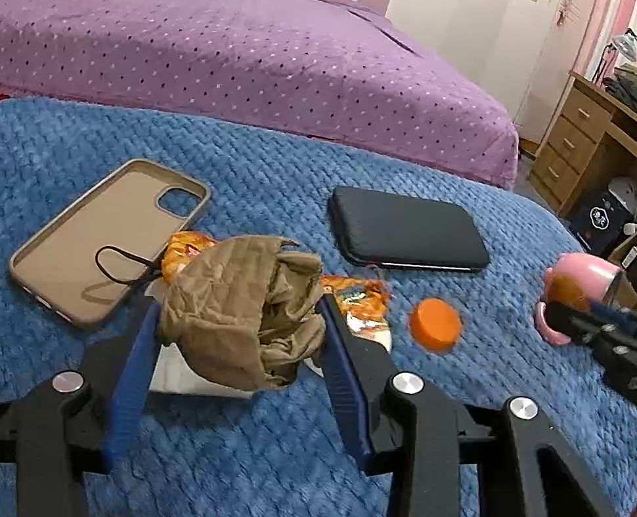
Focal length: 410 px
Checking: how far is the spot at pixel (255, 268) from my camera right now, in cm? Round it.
About 11 cm.
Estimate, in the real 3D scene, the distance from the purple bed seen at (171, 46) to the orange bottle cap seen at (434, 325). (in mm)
About 797 mm.
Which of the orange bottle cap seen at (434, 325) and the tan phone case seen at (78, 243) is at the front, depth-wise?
The tan phone case.
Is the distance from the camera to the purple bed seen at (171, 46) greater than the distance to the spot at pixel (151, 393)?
Yes.
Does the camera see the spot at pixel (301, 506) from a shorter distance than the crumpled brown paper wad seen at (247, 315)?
No.
